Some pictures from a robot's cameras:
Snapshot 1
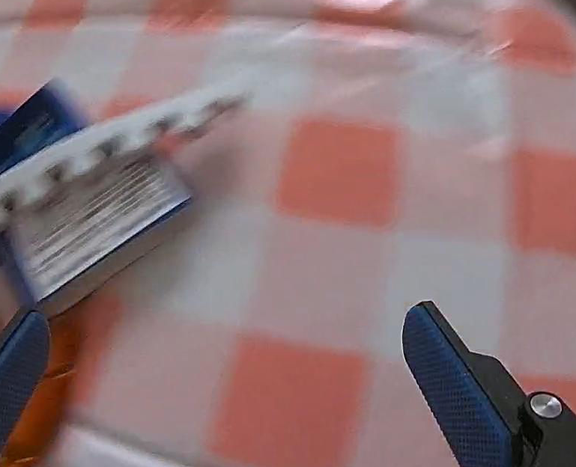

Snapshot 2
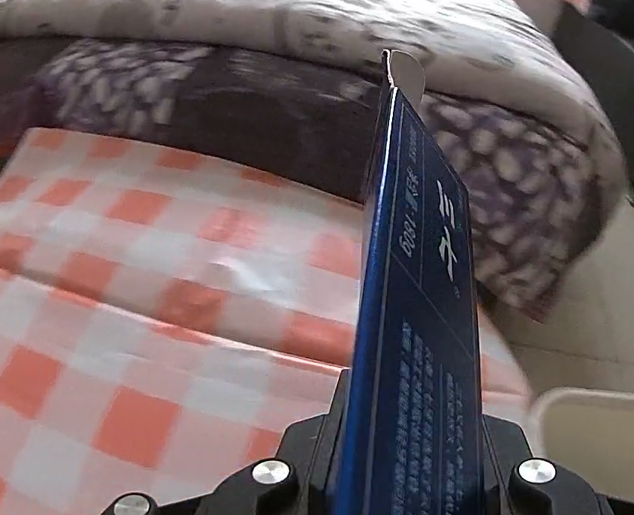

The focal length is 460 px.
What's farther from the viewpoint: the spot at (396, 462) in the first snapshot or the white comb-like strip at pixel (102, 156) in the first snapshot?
the white comb-like strip at pixel (102, 156) in the first snapshot
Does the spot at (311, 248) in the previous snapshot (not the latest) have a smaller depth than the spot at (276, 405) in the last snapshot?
yes
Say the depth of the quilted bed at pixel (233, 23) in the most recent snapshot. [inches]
~22.6 inches
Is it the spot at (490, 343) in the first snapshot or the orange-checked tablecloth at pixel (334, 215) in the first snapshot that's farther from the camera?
the orange-checked tablecloth at pixel (334, 215) in the first snapshot
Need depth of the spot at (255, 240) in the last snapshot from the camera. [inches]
~17.6 inches
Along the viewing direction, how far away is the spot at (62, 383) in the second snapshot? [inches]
~12.6 inches
